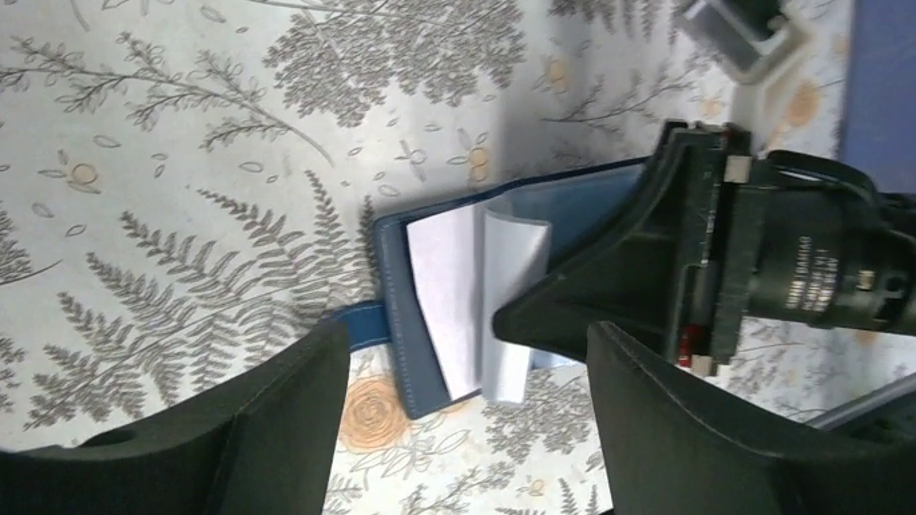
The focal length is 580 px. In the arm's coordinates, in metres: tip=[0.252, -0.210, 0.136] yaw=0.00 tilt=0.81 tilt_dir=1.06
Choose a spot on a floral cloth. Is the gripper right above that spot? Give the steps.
Floral cloth: at (206, 90)
Spot straight below the gripper: (347, 247)
Error right in the image ≈ -0.053 m
Error up in the image ≈ 0.067 m
Image right, in the arm's axes = (cos(yaw), sin(yaw)) = (cos(0.00), sin(0.00)) = (1.000, 0.000)
Image up, in the arm's axes = (-sin(yaw), cos(yaw)) = (0.000, 1.000)
Move = error right * image right + error up * image up = -0.053 * (1.000, 0.000) + 0.067 * (0.000, 1.000) = (-0.053, 0.067) m
New position = tip + move = (0.252, -0.210) + (-0.053, 0.067) = (0.199, -0.143) m
Length of the move = sqrt((-0.053)^2 + 0.067^2) = 0.085 m
Lined up (within 0.02 m)? 0.085 >= 0.02, so no
